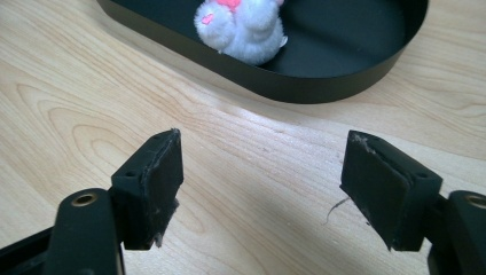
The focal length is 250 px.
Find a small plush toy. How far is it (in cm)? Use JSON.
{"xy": [238, 24], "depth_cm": 14.8}
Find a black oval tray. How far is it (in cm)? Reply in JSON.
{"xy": [350, 36], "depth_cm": 18.8}
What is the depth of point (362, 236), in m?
0.134
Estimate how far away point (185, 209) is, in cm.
15.0
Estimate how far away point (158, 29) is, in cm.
18.4
